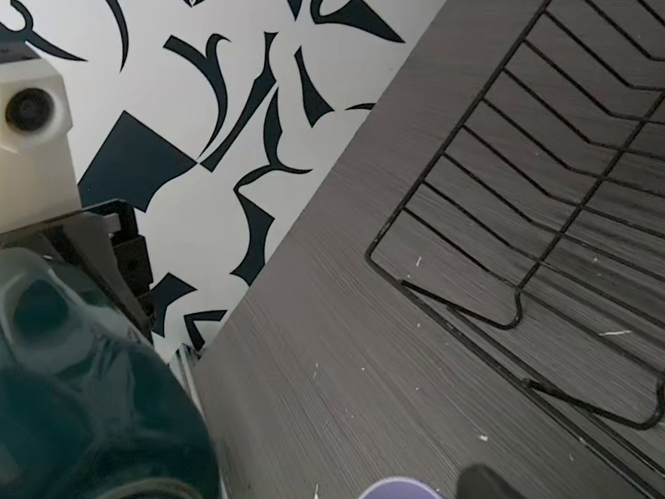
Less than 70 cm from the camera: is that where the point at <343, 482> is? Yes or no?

Yes

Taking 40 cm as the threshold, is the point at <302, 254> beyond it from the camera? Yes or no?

Yes

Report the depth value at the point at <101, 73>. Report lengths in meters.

0.603

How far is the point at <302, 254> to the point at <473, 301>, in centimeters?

26.3

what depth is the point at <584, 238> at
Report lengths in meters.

0.458

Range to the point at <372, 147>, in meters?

0.695

